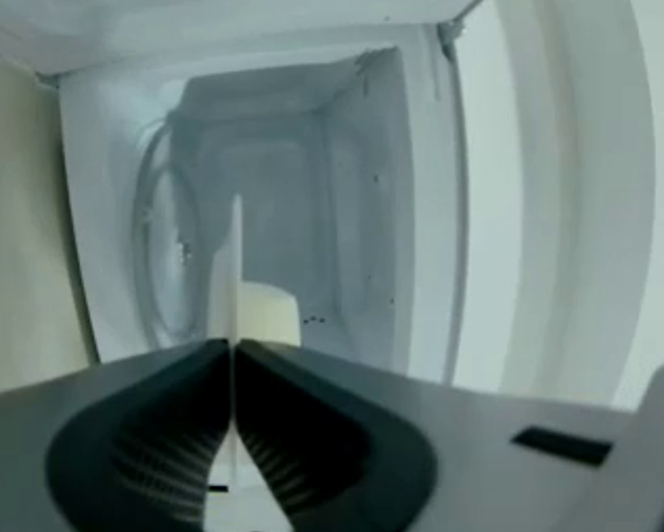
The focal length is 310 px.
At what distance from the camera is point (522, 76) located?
454 mm

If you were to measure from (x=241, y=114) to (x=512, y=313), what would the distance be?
1.816 ft

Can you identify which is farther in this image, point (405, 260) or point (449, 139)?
point (405, 260)

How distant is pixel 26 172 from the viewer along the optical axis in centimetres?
11.9

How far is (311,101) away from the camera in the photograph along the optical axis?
0.332 metres

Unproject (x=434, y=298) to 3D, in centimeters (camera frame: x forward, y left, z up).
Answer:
(19.2, -5.9, -2.0)

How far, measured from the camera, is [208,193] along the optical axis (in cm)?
36.9

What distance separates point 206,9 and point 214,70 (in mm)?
50

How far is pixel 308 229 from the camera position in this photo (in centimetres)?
41.3

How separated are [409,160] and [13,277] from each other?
229 mm

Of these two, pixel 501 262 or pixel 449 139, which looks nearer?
pixel 449 139

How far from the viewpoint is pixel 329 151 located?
0.360 m

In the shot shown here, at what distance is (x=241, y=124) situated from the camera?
0.353 metres

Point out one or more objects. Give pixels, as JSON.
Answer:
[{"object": "food", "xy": [273, 317]}, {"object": "plate", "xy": [237, 267]}]

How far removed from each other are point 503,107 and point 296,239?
1.280 ft

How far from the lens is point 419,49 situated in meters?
0.147

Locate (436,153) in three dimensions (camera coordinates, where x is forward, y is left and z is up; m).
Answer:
(0.166, -0.058, 0.057)

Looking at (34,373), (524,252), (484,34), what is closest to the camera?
(34,373)
